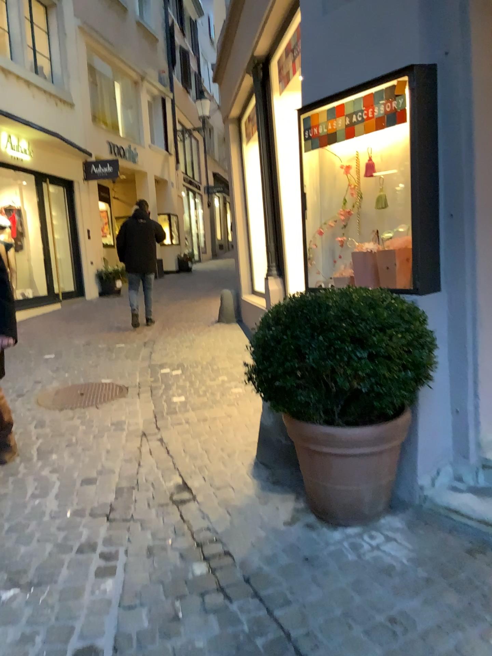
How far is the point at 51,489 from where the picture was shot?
2801 mm

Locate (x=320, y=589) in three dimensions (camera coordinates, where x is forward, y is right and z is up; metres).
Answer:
(1.93, 0.27, -0.95)

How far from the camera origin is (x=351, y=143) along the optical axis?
2.80m

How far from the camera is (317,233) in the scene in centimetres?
306

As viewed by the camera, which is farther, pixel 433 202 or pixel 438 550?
pixel 433 202

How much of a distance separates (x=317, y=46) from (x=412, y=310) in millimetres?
1451

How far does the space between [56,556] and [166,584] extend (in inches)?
20.7

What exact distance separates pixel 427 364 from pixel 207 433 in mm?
1668

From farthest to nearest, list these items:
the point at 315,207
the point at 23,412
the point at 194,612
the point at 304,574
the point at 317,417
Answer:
the point at 23,412, the point at 315,207, the point at 317,417, the point at 304,574, the point at 194,612

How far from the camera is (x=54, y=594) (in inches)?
77.7

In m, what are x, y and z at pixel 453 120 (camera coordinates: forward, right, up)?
(2.32, 0.89, 0.86)

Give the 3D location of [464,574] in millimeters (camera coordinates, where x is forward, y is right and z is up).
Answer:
(1980, 797, -921)

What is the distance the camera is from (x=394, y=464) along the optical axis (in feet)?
7.73

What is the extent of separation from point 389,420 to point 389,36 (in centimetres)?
168

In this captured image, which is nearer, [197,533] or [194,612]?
[194,612]

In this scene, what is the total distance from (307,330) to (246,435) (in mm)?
1504

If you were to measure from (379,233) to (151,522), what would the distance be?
1733 mm

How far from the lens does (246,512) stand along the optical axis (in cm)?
249

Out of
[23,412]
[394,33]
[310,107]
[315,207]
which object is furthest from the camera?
[23,412]

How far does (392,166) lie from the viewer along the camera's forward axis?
2578 mm

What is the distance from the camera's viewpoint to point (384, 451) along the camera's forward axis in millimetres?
2219

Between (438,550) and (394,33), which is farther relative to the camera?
(394,33)

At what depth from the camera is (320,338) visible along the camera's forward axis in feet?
6.68
